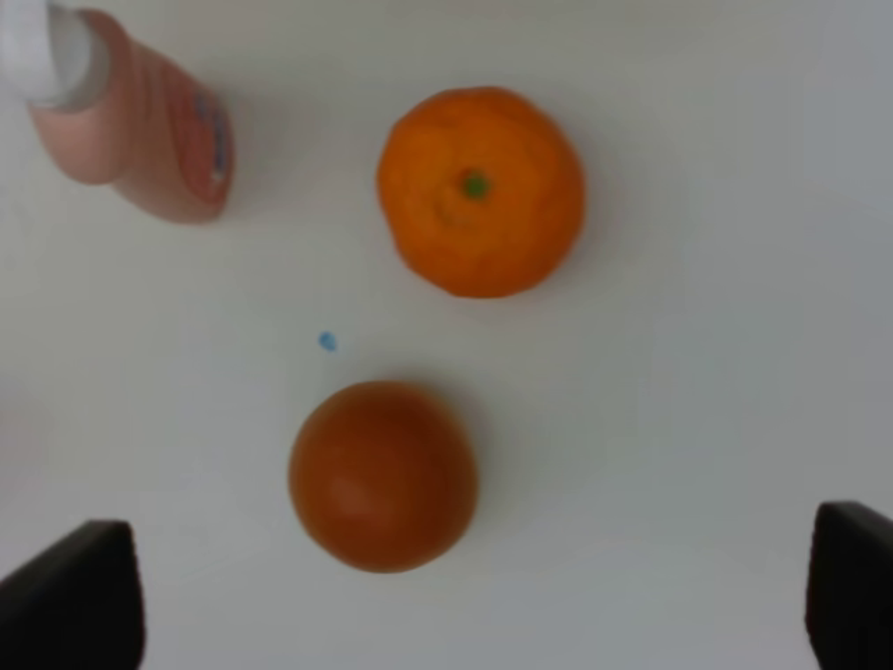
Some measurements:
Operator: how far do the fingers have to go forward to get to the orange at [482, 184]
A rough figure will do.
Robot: 18 cm
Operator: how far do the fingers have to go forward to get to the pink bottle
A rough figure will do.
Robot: 16 cm
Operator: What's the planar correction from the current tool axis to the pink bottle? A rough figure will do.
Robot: 10 cm left / 4 cm up
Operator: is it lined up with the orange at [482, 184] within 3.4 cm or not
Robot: Yes
